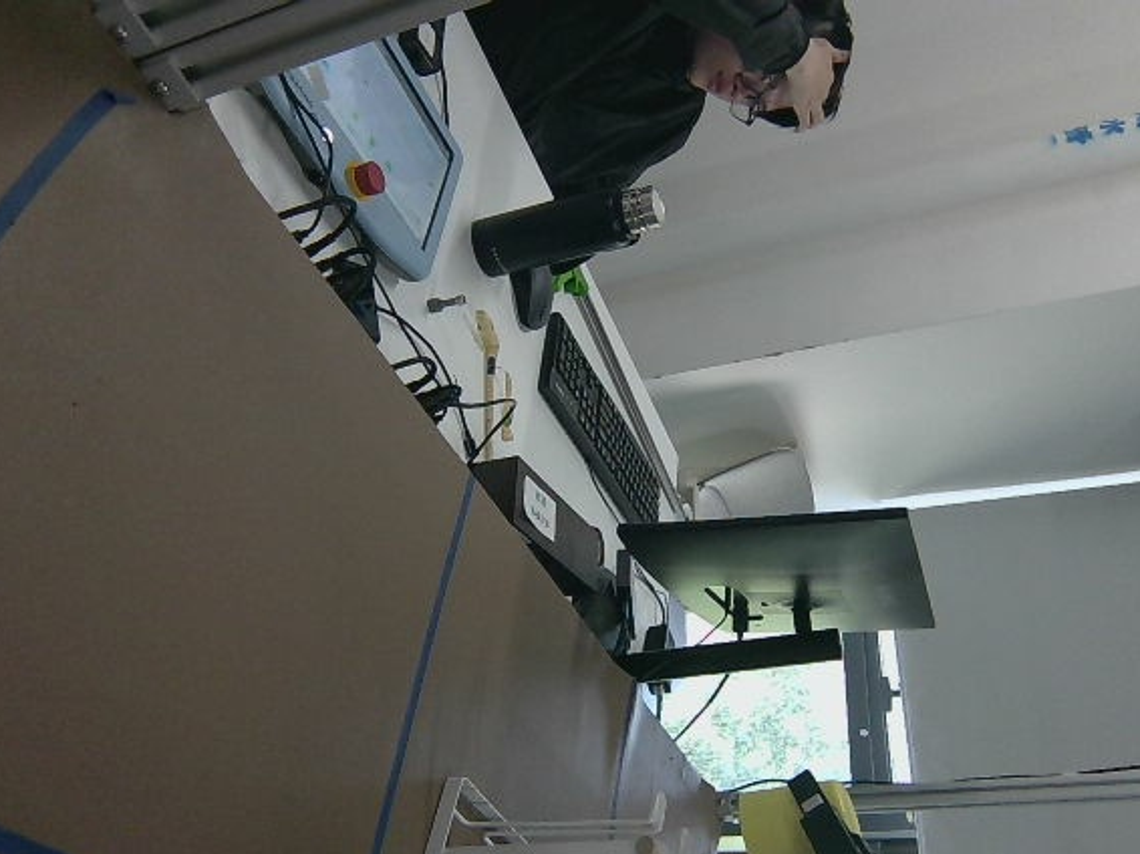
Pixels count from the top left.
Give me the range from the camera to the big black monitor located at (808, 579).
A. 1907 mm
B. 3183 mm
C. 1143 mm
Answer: C
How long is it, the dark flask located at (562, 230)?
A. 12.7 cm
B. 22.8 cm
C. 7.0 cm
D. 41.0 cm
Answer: B
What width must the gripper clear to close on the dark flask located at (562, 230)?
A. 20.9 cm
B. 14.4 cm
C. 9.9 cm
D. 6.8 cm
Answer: D
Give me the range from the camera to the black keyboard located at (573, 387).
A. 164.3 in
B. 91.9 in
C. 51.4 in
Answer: C
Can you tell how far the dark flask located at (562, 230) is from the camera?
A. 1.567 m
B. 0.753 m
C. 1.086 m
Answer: C
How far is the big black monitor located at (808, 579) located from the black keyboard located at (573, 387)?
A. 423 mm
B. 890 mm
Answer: A
